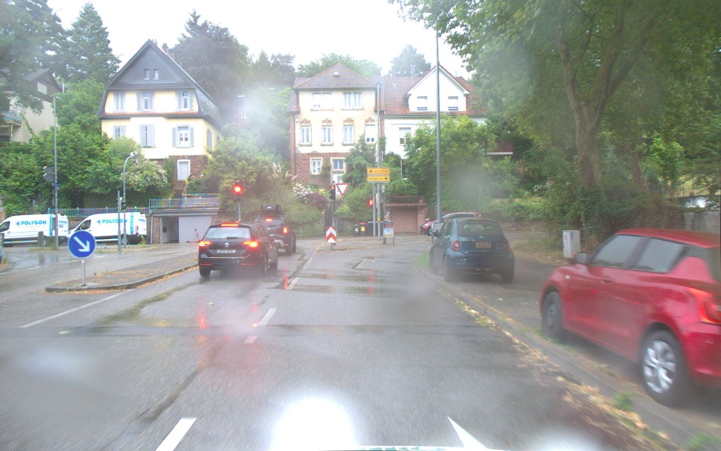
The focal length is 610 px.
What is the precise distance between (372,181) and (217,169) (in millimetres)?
19081

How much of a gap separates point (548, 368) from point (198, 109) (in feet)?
187

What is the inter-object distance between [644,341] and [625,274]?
876 mm

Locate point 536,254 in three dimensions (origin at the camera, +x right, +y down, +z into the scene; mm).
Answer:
(6393, 1167, 22807)

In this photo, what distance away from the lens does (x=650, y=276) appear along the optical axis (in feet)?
18.7

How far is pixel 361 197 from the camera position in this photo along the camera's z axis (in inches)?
2041

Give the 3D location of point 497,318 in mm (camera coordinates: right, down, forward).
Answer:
(2055, 1434, 9487)

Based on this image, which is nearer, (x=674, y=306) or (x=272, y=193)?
(x=674, y=306)

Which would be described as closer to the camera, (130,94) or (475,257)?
(475,257)

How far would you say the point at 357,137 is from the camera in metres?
59.5

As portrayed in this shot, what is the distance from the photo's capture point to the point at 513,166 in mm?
55482

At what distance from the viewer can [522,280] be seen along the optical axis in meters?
14.7

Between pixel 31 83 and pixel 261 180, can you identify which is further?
pixel 261 180

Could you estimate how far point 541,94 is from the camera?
86.4 feet

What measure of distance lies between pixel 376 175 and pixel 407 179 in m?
17.4

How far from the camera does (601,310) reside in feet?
21.4

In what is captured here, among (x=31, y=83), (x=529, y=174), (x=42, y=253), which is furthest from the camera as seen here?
(x=529, y=174)

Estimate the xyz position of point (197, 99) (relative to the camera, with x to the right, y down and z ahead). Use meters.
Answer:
(-16.29, -11.25, 58.56)

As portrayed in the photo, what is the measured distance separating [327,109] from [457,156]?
1461 cm

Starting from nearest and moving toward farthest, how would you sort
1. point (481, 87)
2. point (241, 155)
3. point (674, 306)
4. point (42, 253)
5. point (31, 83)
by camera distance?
point (674, 306) → point (42, 253) → point (481, 87) → point (31, 83) → point (241, 155)

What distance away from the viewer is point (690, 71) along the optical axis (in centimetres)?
2130

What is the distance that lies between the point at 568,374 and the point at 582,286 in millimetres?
1084

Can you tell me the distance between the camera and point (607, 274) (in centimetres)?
649
